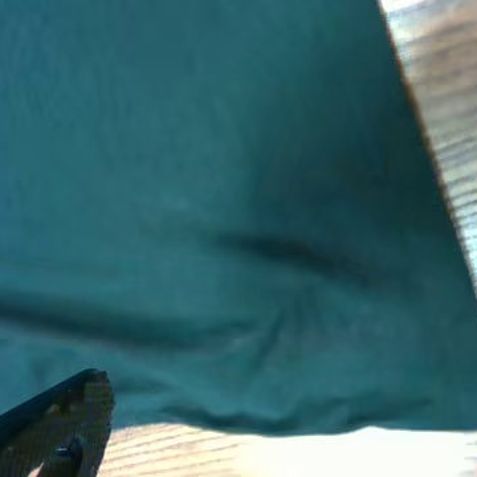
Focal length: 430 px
**Question:** Determine the lateral and vertical displacement of the end effector required to align it with the garment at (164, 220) in the end effector's frame.
**Answer:** Left 56 millimeters; up 4 millimeters

**Question:** How far ahead of the fingertips, along the approach axis, is the garment?
**Answer:** Roughly 91 millimeters

